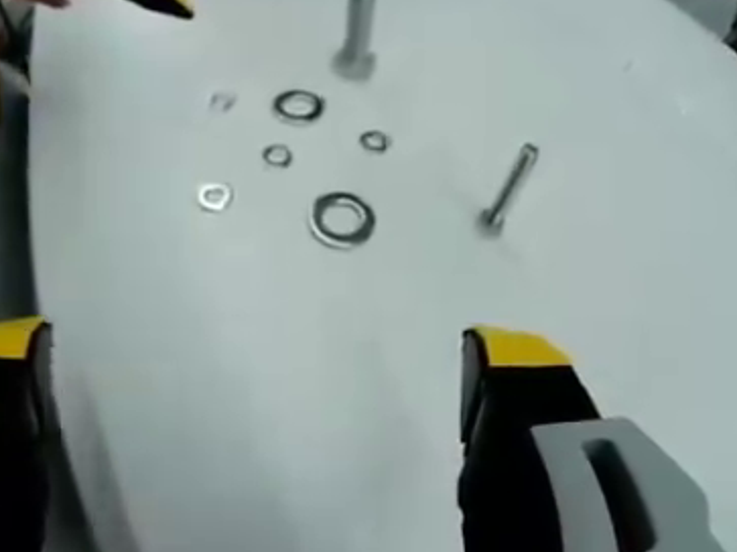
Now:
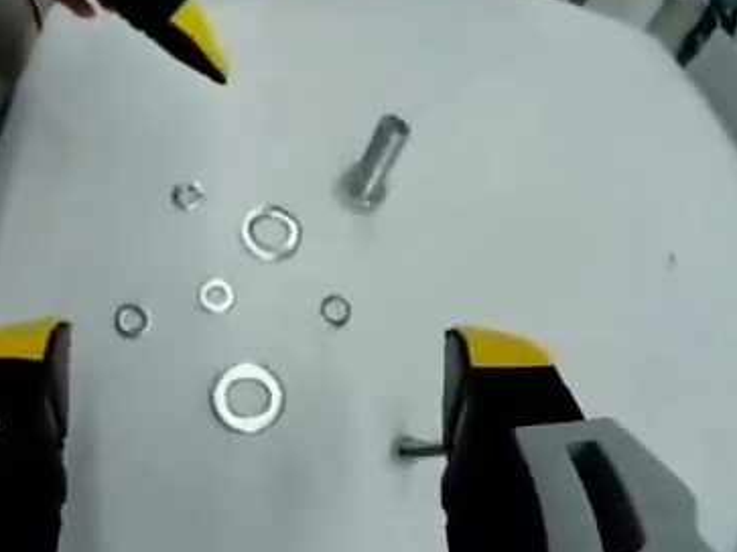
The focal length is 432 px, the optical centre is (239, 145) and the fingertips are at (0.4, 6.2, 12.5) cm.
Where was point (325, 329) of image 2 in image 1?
[374, 154]
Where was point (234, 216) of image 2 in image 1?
[263, 103]
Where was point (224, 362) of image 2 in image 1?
[306, 198]
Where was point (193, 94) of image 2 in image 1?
[187, 41]
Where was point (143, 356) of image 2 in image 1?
[234, 215]
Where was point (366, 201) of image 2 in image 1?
[362, 65]
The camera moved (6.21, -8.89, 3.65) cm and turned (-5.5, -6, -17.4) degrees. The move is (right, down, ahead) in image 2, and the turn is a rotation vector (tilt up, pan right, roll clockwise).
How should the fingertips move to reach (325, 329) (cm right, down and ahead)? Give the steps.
In image 1: (374, 154)
Lens distortion: too large to triangulate
Depth by eye ≈ 21.5 cm
Right of the camera ≈ 4.7 cm
Down from the camera ≈ 9.9 cm
From the fingertips = (right, down, depth) - fingertips = (4.7, 9.9, 21.5) - (0.4, 6.2, 12.5) = (4.3, 3.7, 9.0) cm
Would closing now pinch that exact spot? no
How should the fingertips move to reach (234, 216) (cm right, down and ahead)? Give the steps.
In image 1: (263, 103)
Lens distortion: small
Corrected for the turn = (263, 103) rotated by (5.5, 6, 17.4) degrees = (327, 77)
Parallax in y = 77 - 216 = -139 px
Pixels from centre = 77 - 145 = -68 px
Depth = (focal length · move down - pixels from centre · move ahead) / parallax = (432 · (-8.89) - (-68) · 3.65) / (-139) = (-3840.48 - (-248.2)) / (-139) = -3592.28 / (-139) = 25.8 cm
Right of the camera = (x - centre x) · depth / focal length = (234 - 239) · 25.8 / 432 = -0.3 cm
Down from the camera = (y - centre y) · depth / focal length = (216 - 145) · 25.8 / 432 = 4.2 cm
From the fingertips = (right, down, depth) - fingertips = (-0.3, 4.2, 25.8) - (0.4, 6.2, 12.5) = (-0.7, -2.0, 13.3) cm
Would closing now pinch that exact spot? no
